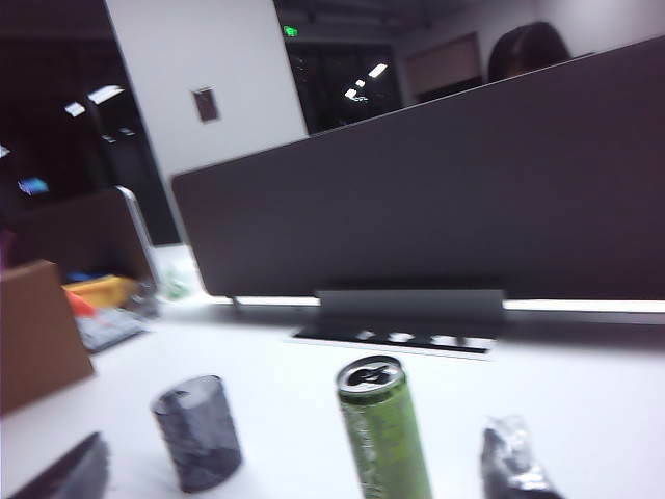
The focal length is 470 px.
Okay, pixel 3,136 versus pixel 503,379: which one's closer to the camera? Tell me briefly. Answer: Pixel 503,379 is nearer the lens.
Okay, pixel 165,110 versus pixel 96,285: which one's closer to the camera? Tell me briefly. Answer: Pixel 96,285 is nearer the lens.
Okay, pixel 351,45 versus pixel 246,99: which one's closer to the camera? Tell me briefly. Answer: Pixel 246,99 is nearer the lens.
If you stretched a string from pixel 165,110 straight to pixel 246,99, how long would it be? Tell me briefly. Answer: I'd say 1.6 ft.
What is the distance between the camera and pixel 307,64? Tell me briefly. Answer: Its depth is about 17.0 ft.
